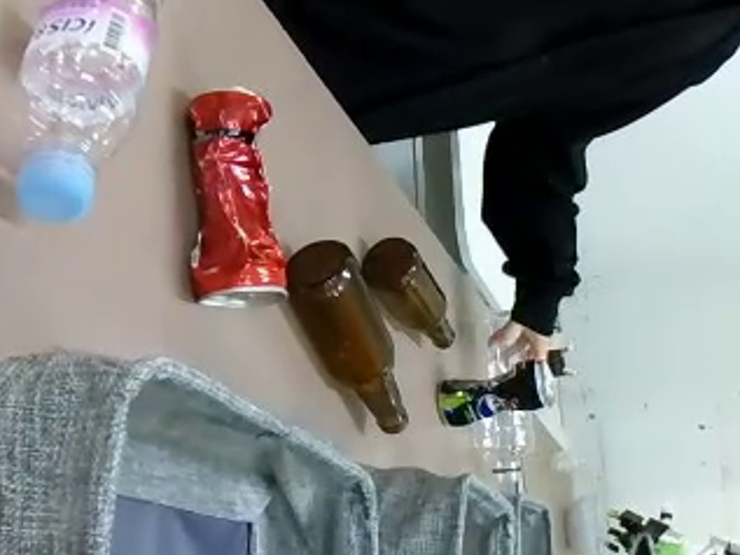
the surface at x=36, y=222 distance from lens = 0.357 meters.
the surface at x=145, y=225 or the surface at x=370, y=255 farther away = The surface at x=370, y=255.
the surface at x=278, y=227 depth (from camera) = 0.610 meters.
